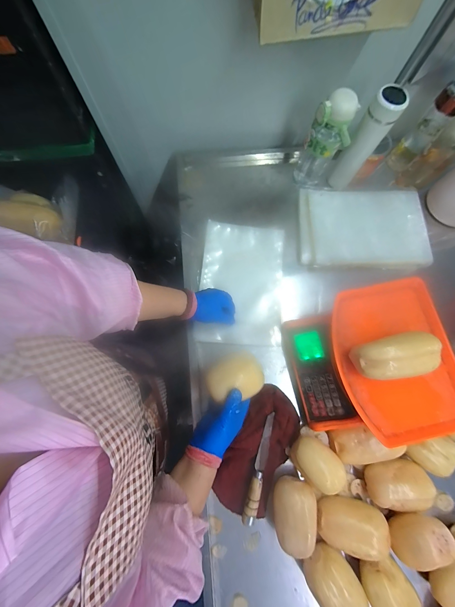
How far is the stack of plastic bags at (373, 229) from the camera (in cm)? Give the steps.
Opposite edges: (298, 228), (427, 229)
True size ≈ 32.9 cm
Size in pixels = √((427 − 298)² + (229 − 228)²) = 129 px
Focal length ≈ 240 px
Depth = focal length × true size / size in pixels = 240 × 32.9 / 129 = 61.2 cm
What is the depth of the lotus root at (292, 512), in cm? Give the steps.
Opposite edges: (296, 477), (296, 560)
True size ≈ 16.1 cm
Size in pixels = 560 − 477 = 83 px
Depth = focal length × true size / size in pixels = 240 × 16.1 / 83 = 46.6 cm
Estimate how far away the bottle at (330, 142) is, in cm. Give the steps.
Opposite edges: (348, 88), (311, 186)
True size ≈ 25.6 cm
Size in pixels = √((348 − 311)² + (186 − 88)²) = 105 px
Depth = focal length × true size / size in pixels = 240 × 25.6 / 105 = 58.5 cm
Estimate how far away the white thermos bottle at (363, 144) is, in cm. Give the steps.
Opposite edges: (401, 86), (329, 186)
True size ≈ 29.4 cm
Size in pixels = √((401 − 329)² + (186 − 86)²) = 123 px
Depth = focal length × true size / size in pixels = 240 × 29.4 / 123 = 57.4 cm
